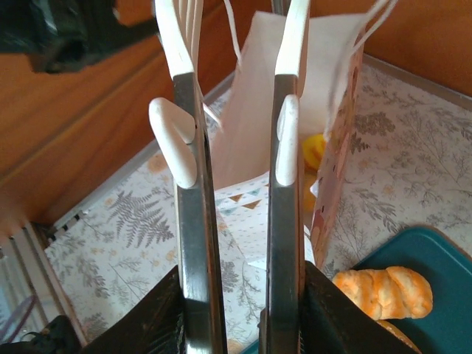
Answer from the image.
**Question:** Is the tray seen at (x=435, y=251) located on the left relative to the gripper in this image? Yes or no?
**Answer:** No

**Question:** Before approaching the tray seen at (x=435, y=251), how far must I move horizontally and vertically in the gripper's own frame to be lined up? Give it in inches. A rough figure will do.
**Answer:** Right by 10 inches, down by 7 inches

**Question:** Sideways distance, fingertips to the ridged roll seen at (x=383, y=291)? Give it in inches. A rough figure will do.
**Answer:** Right by 7 inches

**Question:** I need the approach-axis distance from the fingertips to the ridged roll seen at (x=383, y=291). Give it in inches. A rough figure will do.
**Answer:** 7 inches

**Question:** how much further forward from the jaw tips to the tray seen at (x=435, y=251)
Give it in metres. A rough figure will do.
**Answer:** 0.23 metres

